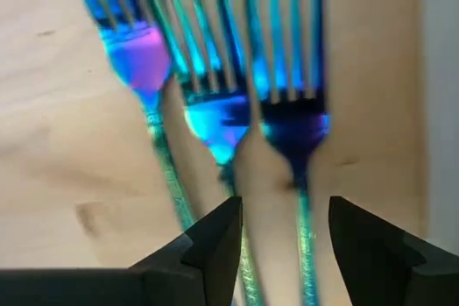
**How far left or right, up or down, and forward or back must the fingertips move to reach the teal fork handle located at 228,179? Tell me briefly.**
It needs 0.9 inches left, 0.4 inches up and 0.3 inches forward.

